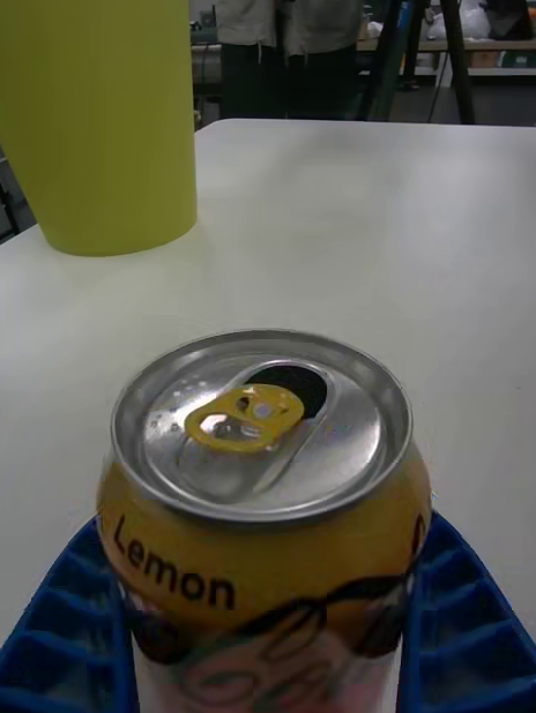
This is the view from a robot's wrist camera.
**The spot at pixel [401, 160] nearer to the lens than the spot at pixel [90, 69]?**
no

**Compare the depth of the spot at pixel [483, 547] and the spot at pixel [486, 130]. Which is farther?**
The more distant is the spot at pixel [486, 130].

**What's the depth to the spot at pixel [117, 58]?**
Estimated at 331 mm.

**Compare the spot at pixel [486, 129] with the spot at pixel [222, 329]: which one is closer to the camera?**
It looks like the spot at pixel [222, 329] is nearer.

**what's the real distance the spot at pixel [90, 69] to the spot at pixel [401, 160]**
The distance is about 453 mm.

**Judging from the image, how far is the spot at pixel [486, 130] from the spot at pixel [483, 547]?**
Close to 785 mm.

